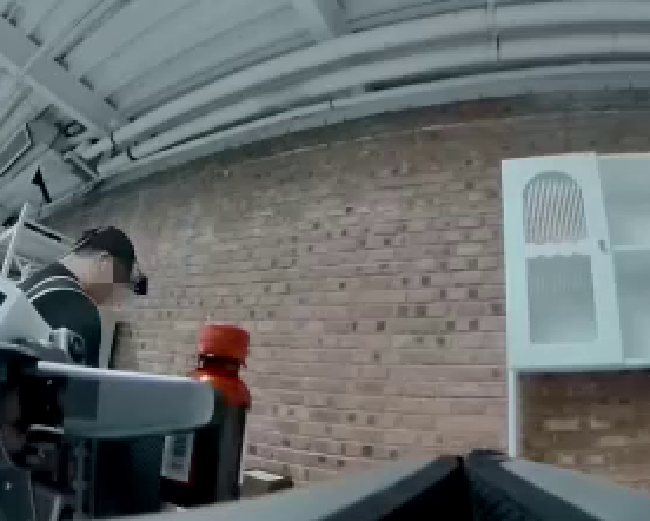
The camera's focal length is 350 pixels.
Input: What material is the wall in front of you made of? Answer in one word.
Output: Brick
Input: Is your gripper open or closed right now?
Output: I can't tell for sure from this view whether it's open or closed.
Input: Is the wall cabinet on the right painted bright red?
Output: No, it's pale, whitish-green.
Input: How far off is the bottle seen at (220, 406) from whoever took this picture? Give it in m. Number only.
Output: 0.19
